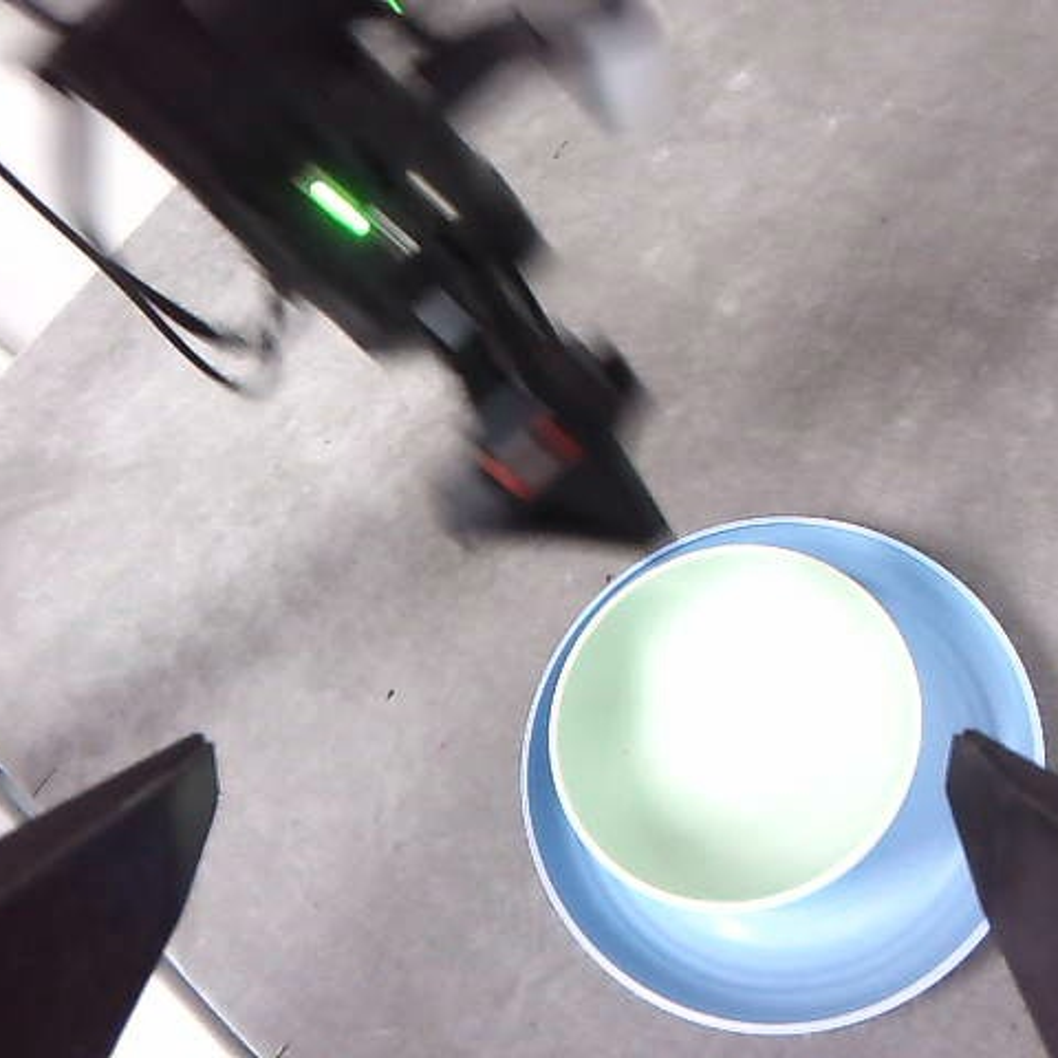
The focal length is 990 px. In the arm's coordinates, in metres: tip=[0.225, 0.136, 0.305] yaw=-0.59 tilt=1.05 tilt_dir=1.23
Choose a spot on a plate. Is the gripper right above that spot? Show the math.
Plate: at (869, 900)
Where the gripper would land: below the image
Error right in the image: about -0.002 m
Error up in the image: about 0.055 m
Image right, in the arm's axes = (cos(yaw), sin(yaw)) = (cos(-0.59), sin(-0.59)) = (0.831, -0.556)
Image up, in the arm's axes = (-sin(yaw), cos(yaw)) = (0.556, 0.831)
Move = error right * image right + error up * image up = -0.002 * (0.831, -0.556) + 0.055 * (0.556, 0.831) = (0.029, 0.047) m
New position = tip + move = (0.225, 0.136) + (0.029, 0.047) = (0.254, 0.183) m
Distance to move = sqrt(0.029^2 + 0.047^2) = 0.055 m
Lined up (within 0.02 m)? 0.055 >= 0.02, so no
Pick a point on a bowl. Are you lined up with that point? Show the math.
Bowl: at (735, 724)
Where the gripper would land: below the image
Error right in the image: about -0.043 m
Error up in the image: about 0.127 m
Image right, in the arm's axes = (cos(yaw), sin(yaw)) = (cos(-0.59), sin(-0.59)) = (0.831, -0.556)
Image up, in the arm's axes = (-sin(yaw), cos(yaw)) = (0.556, 0.831)
Move = error right * image right + error up * image up = -0.043 * (0.831, -0.556) + 0.127 * (0.556, 0.831) = (0.035, 0.129) m
New position = tip + move = (0.225, 0.136) + (0.035, 0.129) = (0.260, 0.265) m
Distance to move = sqrt(0.035^2 + 0.129^2) = 0.134 m
Lined up (within 0.02 m)? 0.134 >= 0.02, so no
